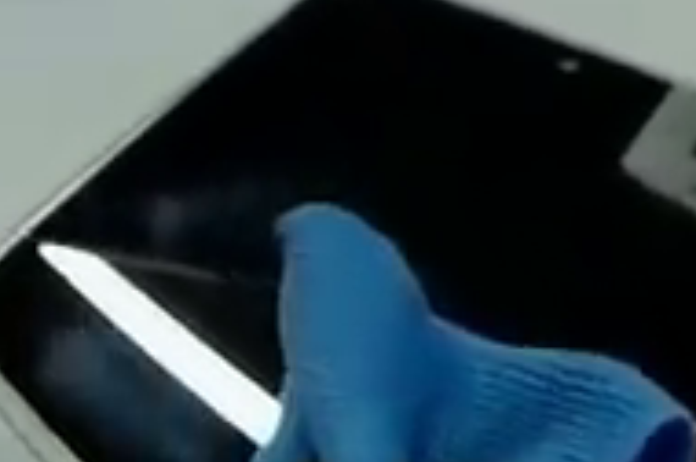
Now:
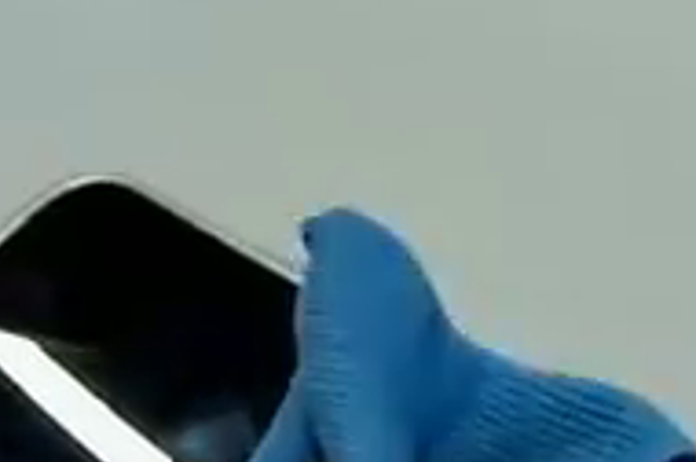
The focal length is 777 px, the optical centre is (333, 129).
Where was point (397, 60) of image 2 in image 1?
out of view
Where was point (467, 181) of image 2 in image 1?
out of view
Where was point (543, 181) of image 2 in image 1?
out of view
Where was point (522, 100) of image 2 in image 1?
out of view
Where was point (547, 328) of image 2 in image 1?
out of view
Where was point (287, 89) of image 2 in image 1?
out of view
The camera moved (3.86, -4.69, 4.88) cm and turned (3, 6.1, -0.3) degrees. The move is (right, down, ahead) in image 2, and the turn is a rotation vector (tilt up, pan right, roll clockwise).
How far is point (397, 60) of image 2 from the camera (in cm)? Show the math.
Match in image 1: out of view, so can't triangulate
Depth by eye ≈ 23.0 cm
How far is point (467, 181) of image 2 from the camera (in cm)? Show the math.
Match in image 1: out of view, so can't triangulate
Depth by eye ≈ 19.0 cm
